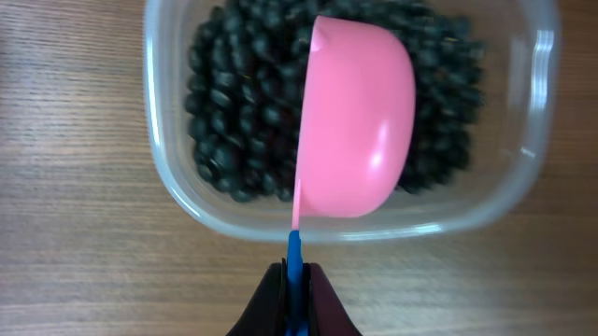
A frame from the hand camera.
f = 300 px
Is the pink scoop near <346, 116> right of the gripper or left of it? Right, as far as I can tell.
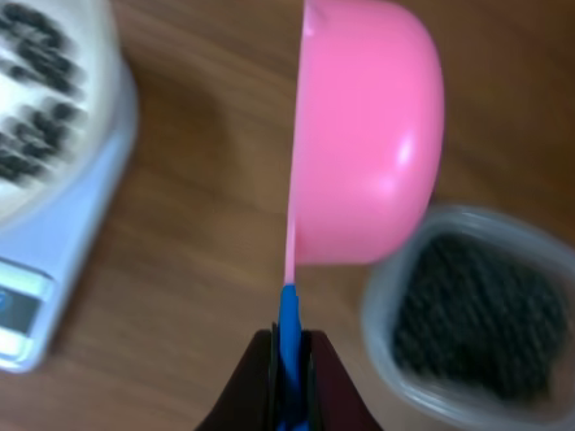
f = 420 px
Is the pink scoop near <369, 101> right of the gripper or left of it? Right, as far as I can tell.
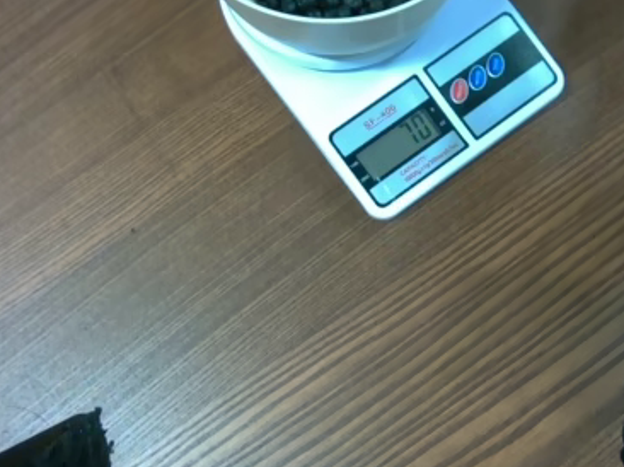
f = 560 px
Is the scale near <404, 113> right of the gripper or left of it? Right, as far as I can tell.
